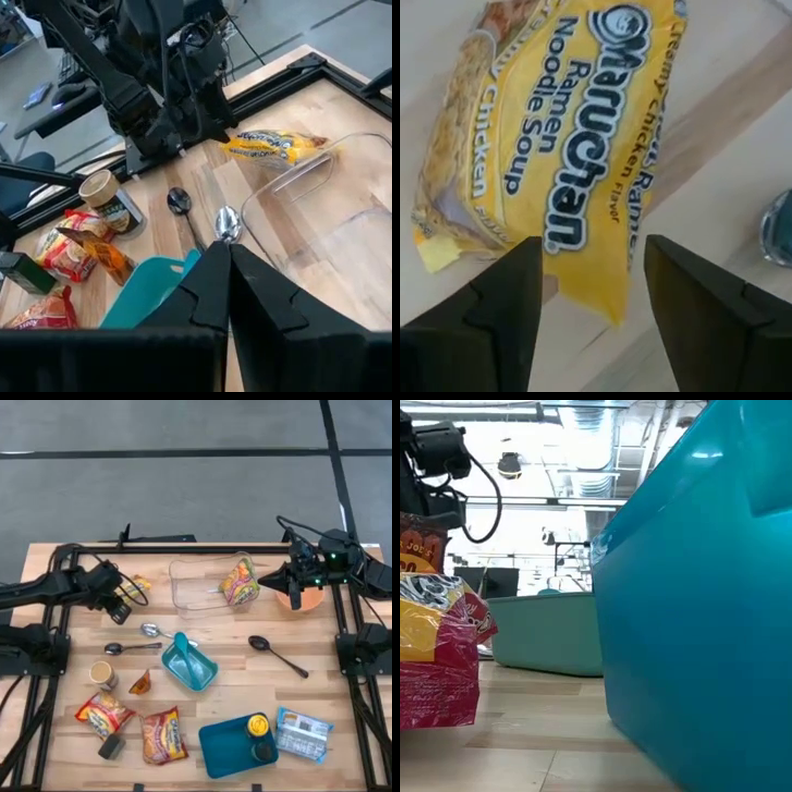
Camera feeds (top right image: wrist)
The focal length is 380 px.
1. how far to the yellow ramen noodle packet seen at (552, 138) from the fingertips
4.2cm
